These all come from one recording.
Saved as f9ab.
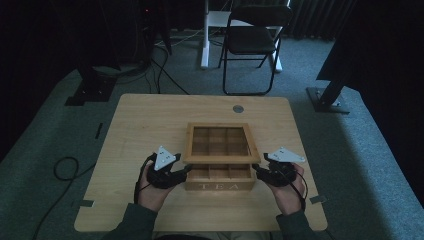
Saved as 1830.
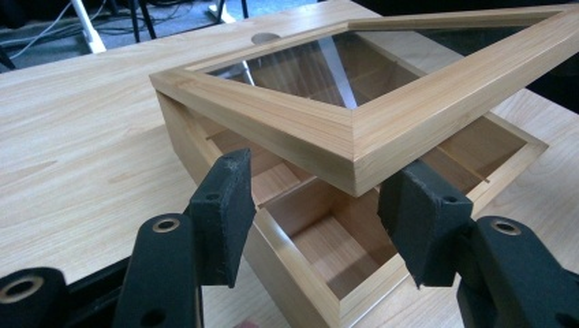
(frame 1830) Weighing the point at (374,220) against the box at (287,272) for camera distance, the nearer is the box at (287,272).
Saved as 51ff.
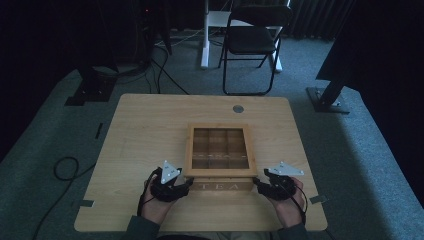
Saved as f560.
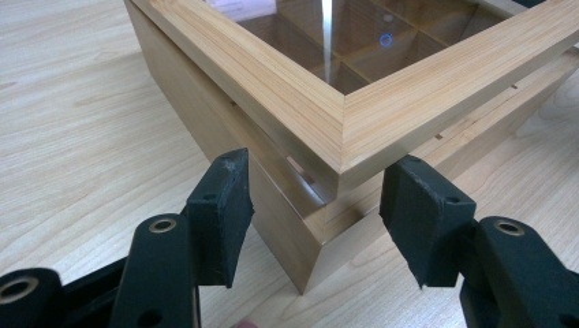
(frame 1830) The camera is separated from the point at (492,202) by 0.284 meters.
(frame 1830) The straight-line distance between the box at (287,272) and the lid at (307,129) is 0.092 meters.
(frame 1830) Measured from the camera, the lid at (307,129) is 0.094 meters away.
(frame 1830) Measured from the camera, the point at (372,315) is 0.210 meters away.
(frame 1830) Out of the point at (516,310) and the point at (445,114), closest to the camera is the point at (516,310).
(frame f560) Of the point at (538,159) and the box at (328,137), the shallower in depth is the box at (328,137).
